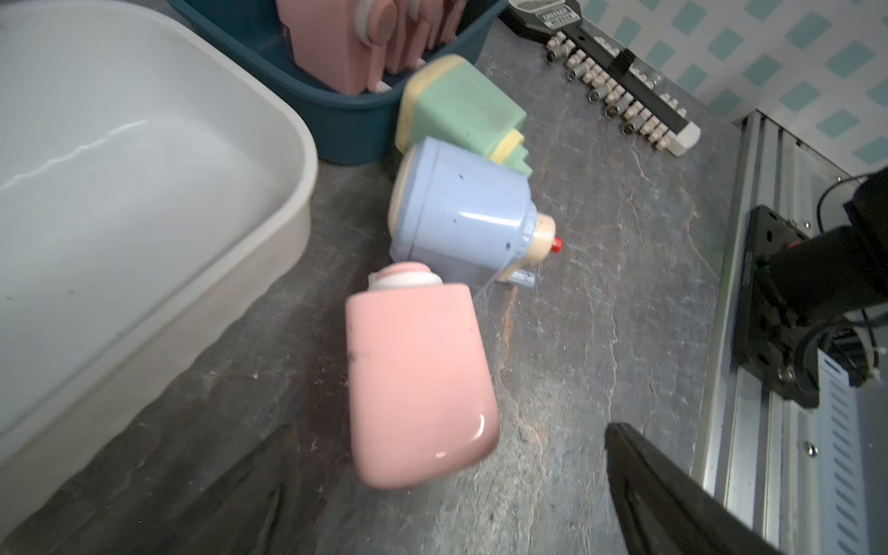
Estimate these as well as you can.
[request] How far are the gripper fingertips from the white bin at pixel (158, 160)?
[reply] 0.238 m
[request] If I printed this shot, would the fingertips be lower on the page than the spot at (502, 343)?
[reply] yes
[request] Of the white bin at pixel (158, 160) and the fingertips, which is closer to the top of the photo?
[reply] the white bin at pixel (158, 160)
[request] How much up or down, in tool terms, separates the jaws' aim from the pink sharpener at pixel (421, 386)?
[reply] 0.004 m up
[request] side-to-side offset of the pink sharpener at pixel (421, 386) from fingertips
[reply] 0.010 m left
